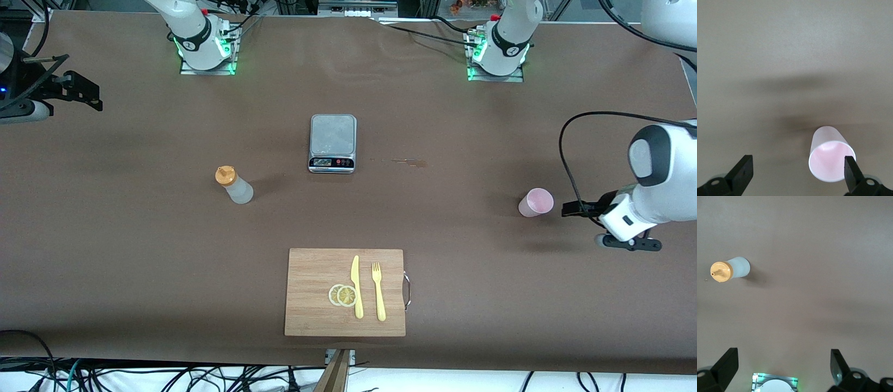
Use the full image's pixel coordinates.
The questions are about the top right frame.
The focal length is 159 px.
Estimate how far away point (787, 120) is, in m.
0.315
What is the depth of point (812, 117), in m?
0.315
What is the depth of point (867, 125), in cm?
32.3
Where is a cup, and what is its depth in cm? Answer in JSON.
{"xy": [829, 159], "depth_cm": 30.5}
